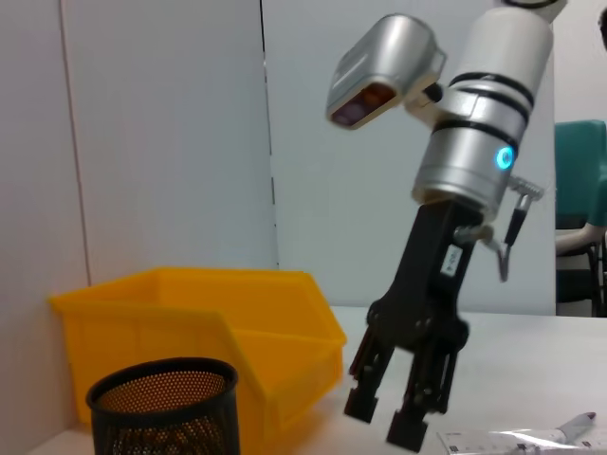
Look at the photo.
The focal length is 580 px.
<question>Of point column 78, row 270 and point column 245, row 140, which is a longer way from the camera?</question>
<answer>point column 245, row 140</answer>
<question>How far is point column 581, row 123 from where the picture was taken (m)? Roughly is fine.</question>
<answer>approximately 1.62 m</answer>
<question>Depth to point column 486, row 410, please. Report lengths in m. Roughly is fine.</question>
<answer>approximately 0.49 m</answer>
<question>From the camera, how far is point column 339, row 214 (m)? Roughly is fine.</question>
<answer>approximately 0.86 m</answer>
